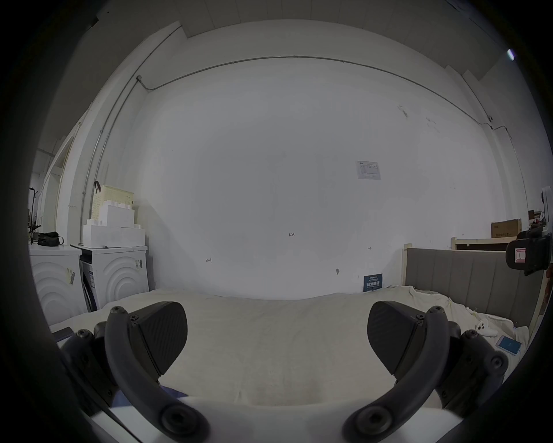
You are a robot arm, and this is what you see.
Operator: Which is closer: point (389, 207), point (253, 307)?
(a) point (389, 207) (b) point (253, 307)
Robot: (b) point (253, 307)
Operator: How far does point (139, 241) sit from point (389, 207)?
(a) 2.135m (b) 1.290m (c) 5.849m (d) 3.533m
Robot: (a) 2.135m
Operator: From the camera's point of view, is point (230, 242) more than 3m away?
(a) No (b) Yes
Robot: (a) No
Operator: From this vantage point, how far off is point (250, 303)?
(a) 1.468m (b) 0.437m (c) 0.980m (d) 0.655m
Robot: (c) 0.980m
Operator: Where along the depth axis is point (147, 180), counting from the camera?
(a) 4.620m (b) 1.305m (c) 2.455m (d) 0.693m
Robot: (b) 1.305m
